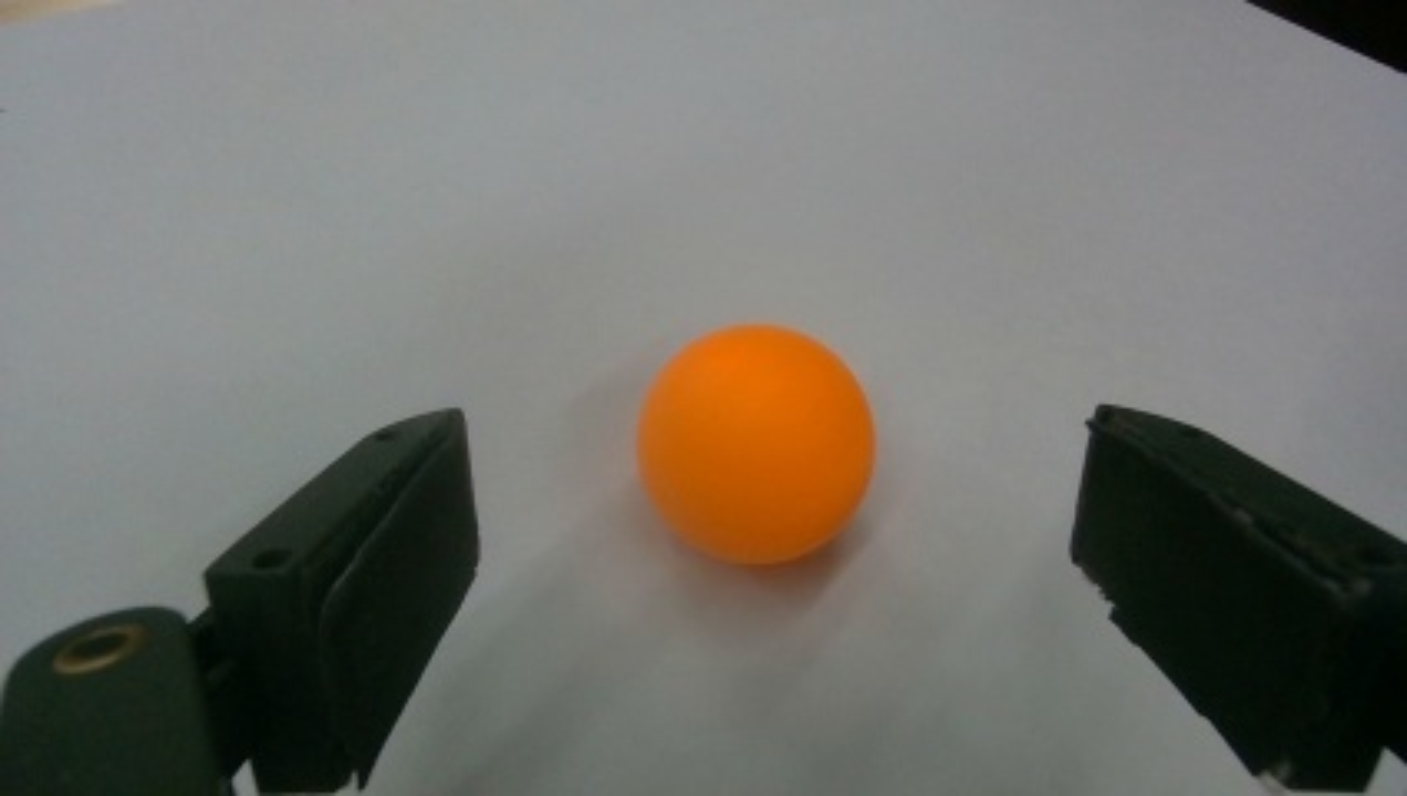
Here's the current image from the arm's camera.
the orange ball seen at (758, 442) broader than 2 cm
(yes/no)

yes

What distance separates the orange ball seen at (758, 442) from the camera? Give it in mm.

104

